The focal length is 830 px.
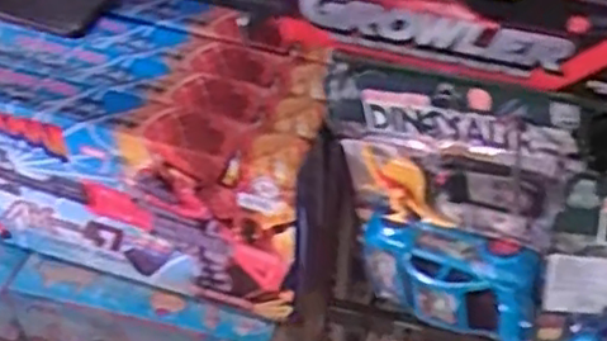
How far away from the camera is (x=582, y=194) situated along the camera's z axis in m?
0.527

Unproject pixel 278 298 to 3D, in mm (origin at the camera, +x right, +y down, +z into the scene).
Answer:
(-23, 115, 740)

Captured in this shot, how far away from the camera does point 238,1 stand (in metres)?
0.441

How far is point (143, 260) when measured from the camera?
778 mm

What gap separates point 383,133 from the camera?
2.064 ft

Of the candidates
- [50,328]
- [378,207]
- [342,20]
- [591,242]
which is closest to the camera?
[342,20]

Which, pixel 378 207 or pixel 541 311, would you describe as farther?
pixel 378 207

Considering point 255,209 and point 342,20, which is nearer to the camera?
point 342,20

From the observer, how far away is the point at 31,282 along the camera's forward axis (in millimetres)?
825

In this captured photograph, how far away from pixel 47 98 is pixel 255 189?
19.8 centimetres

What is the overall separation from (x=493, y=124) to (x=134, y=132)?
28.8cm

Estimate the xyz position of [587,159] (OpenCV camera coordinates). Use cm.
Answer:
(18.2, -0.7, 53.1)

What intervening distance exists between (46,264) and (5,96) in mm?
208

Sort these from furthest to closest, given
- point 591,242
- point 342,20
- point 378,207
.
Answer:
point 378,207 > point 591,242 > point 342,20

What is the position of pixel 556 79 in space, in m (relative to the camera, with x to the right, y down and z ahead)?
(0.121, -0.043, 0.396)

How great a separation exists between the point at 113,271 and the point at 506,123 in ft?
1.402

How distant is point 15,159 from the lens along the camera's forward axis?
2.415ft

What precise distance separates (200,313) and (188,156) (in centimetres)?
19.5

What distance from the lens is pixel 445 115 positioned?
1.936 feet

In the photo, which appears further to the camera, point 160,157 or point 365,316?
point 365,316

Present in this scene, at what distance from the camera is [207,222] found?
0.706m

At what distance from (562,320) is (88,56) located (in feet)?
1.506

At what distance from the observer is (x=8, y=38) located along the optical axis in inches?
29.73
